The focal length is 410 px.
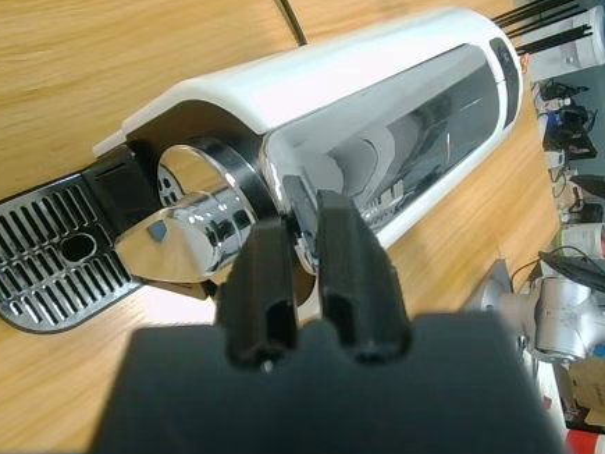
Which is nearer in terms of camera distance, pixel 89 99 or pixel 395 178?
pixel 395 178

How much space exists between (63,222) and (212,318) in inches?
5.55

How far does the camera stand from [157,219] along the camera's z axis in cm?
14.4

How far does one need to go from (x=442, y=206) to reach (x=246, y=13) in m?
0.38

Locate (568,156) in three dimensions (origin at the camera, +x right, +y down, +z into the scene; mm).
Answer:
(1387, -366, 2158)

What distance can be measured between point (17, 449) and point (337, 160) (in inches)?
10.67

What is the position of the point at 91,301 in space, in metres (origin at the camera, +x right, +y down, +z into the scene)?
(-0.136, 0.048, 0.264)

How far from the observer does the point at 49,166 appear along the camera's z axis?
10.77 inches

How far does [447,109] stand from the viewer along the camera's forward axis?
0.643 feet

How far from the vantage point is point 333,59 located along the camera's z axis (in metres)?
0.16

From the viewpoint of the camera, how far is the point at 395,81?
174mm

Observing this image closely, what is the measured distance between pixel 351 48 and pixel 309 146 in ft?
0.18

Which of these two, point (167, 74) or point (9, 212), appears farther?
point (167, 74)

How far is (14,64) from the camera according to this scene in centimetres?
26.3

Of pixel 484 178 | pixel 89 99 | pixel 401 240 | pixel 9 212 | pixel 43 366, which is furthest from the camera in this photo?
pixel 484 178

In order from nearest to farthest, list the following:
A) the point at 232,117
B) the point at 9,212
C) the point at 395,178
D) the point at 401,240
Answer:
1. the point at 232,117
2. the point at 395,178
3. the point at 9,212
4. the point at 401,240

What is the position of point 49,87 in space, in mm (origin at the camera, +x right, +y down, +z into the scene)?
(-168, -93, 275)

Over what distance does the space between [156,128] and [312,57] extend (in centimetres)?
6.8

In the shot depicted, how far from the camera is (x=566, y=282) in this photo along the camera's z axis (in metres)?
0.57

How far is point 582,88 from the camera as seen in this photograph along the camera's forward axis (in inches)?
81.71

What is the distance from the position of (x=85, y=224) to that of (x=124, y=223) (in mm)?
31

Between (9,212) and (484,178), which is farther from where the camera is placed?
(484,178)

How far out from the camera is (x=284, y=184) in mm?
137
